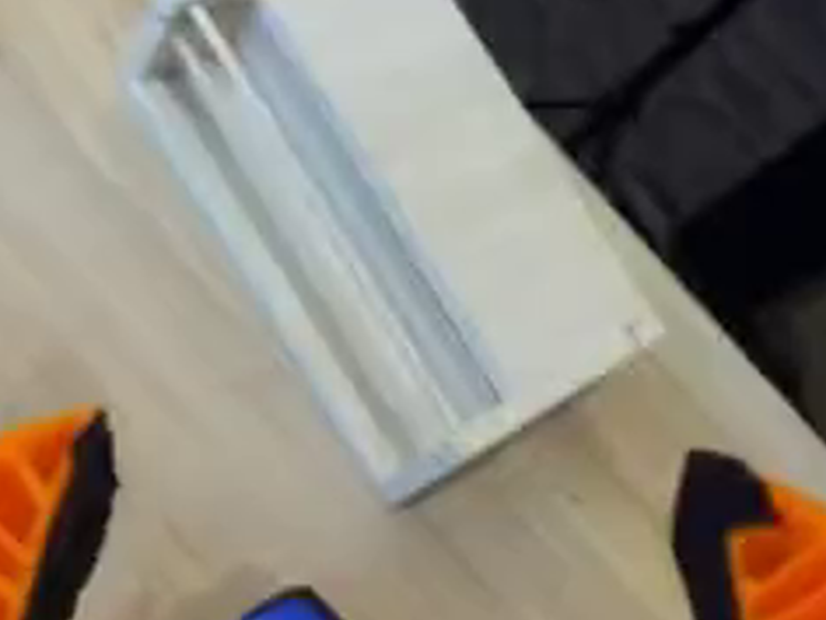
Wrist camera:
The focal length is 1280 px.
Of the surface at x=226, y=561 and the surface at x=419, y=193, the surface at x=419, y=193 is higher.
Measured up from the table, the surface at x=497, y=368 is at 5.2 centimeters.
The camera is 38.3 centimeters above the table.
